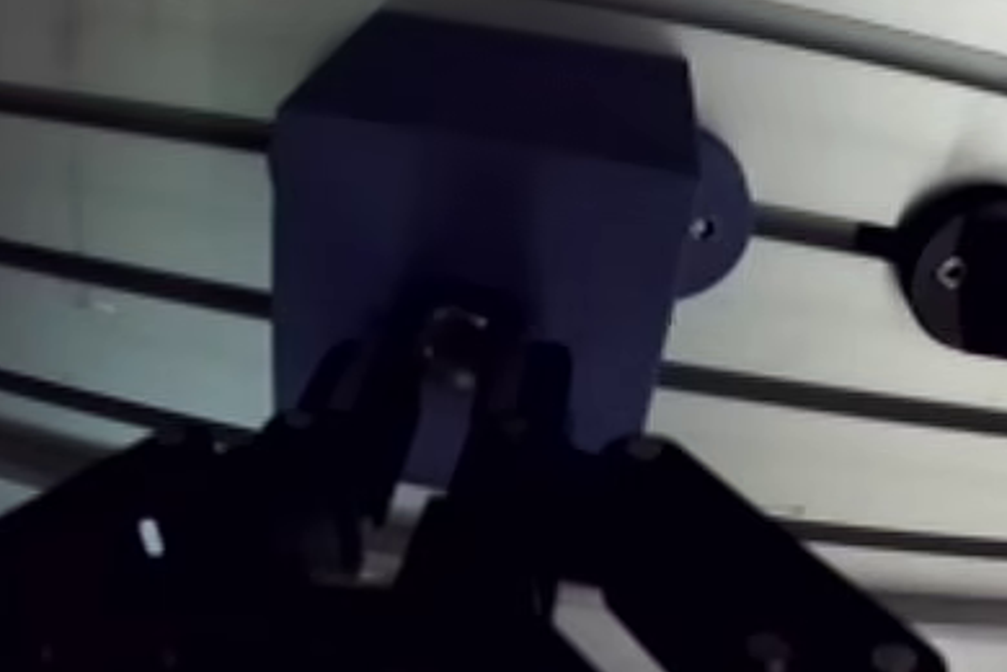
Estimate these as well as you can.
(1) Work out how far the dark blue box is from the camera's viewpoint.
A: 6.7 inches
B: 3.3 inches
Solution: A
